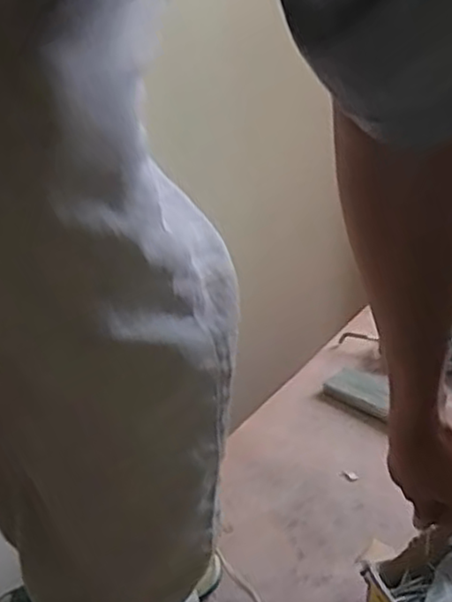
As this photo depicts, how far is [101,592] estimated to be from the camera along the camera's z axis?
17.32 inches

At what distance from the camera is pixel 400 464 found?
0.510 meters

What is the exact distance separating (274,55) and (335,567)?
99.5cm

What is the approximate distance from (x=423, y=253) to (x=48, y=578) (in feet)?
1.062

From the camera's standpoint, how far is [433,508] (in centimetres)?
52.6

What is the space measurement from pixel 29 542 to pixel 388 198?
12.69 inches

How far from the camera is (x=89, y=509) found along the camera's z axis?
413mm

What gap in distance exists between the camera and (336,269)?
54.35 inches

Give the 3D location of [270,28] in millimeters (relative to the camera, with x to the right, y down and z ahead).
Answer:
(84, -483, 1369)

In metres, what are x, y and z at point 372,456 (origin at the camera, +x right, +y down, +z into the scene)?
(0.189, 0.200, 0.873)

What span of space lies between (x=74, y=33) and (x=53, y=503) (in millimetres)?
272

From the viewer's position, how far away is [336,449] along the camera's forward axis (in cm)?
90.5

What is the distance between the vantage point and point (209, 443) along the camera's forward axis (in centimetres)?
40.9

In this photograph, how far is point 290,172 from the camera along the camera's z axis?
1.401 m

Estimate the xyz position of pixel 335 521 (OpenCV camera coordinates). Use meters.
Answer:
(0.124, 0.250, 0.759)

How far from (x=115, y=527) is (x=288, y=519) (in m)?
0.422

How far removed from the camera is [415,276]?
16.13 inches
